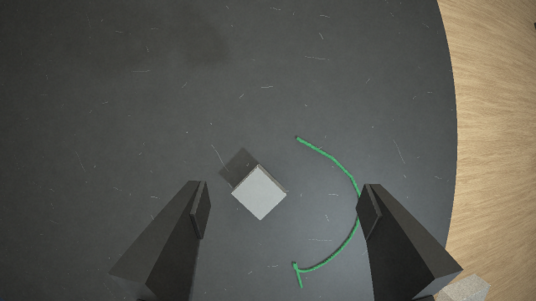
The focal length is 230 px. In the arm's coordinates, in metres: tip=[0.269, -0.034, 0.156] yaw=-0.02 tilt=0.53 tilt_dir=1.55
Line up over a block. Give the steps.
Block: pixel (259, 192)
Spot straight below the gripper: (275, 160)
Error right in the picture ≈ -0.016 m
Error up in the picture ≈ -0.028 m
Picture right, in the arm's axes = (cos(yaw), sin(yaw)) = (cos(-0.02), sin(-0.02)) = (1.000, -0.020)
Picture up, in the arm's axes = (-sin(yaw), cos(yaw)) = (0.020, 1.000)
Move = error right * picture right + error up * picture up = -0.016 * (1.000, -0.020) + (-0.028) * (0.020, 1.000) = (-0.017, -0.028) m
Goal = tip + move = (0.269, -0.034) + (-0.017, -0.028) = (0.252, -0.062) m
Length of the move = sqrt((-0.017)^2 + (-0.028)^2) = 0.033 m
Lined up already (within 0.02 m)? 0.033 >= 0.02, so no
